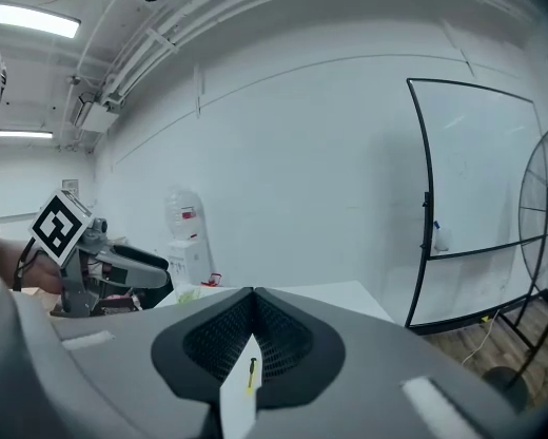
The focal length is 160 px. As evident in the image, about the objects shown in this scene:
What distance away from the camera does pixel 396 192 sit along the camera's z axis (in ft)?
2.822

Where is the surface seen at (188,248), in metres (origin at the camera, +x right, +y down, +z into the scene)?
(-0.716, 0.251, 1.216)

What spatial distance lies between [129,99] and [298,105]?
3.276m

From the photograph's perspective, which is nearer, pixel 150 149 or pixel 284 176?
pixel 284 176

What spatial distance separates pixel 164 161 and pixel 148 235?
1.103 m

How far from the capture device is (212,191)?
4.373ft

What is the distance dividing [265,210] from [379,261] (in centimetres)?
86.9

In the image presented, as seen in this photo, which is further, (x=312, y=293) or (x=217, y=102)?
(x=217, y=102)

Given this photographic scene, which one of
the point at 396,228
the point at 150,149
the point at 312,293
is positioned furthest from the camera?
the point at 150,149

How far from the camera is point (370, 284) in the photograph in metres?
0.988

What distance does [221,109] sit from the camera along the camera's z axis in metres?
1.184

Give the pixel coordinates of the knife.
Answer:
[252,373]

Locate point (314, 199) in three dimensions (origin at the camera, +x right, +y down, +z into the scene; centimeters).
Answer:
(27.1, -12.8, 104.7)

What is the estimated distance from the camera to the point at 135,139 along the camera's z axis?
5.727 ft

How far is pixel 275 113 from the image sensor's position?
104.0cm

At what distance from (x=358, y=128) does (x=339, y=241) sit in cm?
74.0

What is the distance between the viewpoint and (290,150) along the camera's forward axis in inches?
41.31

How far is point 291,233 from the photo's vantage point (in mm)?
1135
